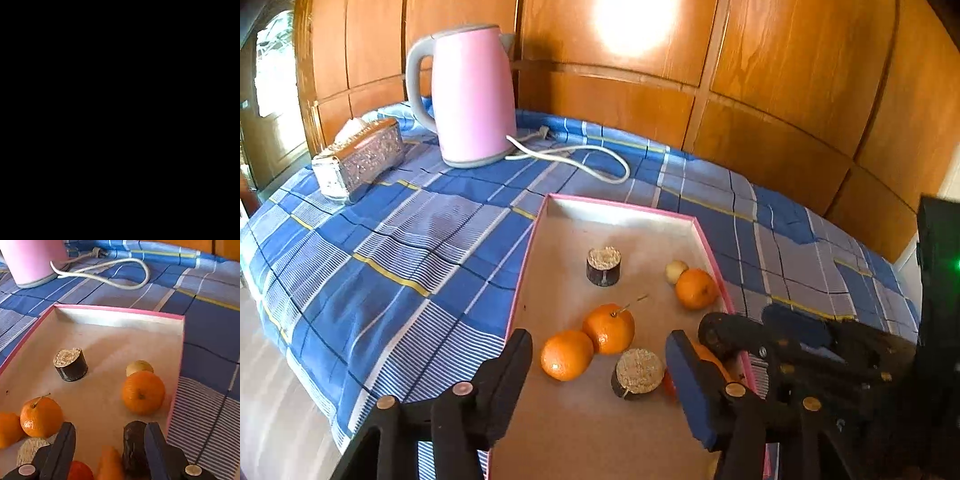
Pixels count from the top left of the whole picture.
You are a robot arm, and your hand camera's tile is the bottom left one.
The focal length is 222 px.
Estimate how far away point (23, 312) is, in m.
0.379
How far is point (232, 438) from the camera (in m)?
0.174
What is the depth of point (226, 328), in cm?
26.9
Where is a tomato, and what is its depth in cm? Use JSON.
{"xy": [80, 479], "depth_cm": 14.9}
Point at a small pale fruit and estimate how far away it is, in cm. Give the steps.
Position in the image: (139, 367)
Edges: (126, 369), (151, 365)
Apparent size = √((151 - 126)² + (369 - 365)²) = 25 px
Physical size ≈ 2.5 cm
Distance from the camera = focal length · physical size / apparent size = 222 · 2.5 / 25 = 22.2 cm
